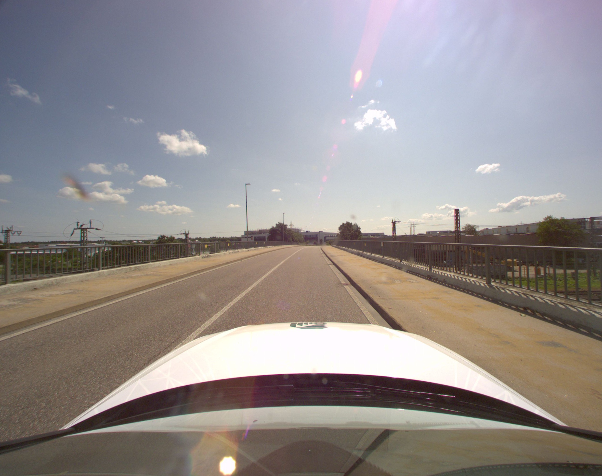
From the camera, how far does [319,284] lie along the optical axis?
736cm

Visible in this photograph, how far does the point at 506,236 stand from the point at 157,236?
366 ft

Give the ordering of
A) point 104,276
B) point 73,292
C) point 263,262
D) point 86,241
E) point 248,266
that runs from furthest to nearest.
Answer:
1. point 86,241
2. point 263,262
3. point 248,266
4. point 104,276
5. point 73,292

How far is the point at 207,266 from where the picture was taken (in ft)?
36.9

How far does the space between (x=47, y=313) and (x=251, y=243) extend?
24.9 m

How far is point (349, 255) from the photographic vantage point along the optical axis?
58.4ft

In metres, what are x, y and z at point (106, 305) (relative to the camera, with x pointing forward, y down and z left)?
(5.27, 1.58, 4.65)

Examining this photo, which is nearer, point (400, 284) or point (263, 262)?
point (400, 284)

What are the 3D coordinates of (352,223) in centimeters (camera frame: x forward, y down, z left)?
(7821, -466, -1642)

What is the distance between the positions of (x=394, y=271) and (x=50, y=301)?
32.6 feet

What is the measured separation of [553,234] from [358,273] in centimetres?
9153

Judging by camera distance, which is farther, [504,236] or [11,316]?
[504,236]

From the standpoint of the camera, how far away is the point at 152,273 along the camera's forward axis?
9152 millimetres

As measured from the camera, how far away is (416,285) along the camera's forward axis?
20.7ft

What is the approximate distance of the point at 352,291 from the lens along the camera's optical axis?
6.47 meters

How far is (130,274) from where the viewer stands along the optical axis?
875 centimetres

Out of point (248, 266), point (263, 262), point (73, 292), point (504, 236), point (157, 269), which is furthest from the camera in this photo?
point (504, 236)

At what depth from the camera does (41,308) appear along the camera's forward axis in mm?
4555

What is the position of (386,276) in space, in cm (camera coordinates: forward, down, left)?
(784, 137, -284)

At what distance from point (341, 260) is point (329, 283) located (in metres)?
6.43

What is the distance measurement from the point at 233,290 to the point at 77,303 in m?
3.36

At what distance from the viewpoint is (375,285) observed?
256 inches

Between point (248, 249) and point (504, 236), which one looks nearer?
point (248, 249)
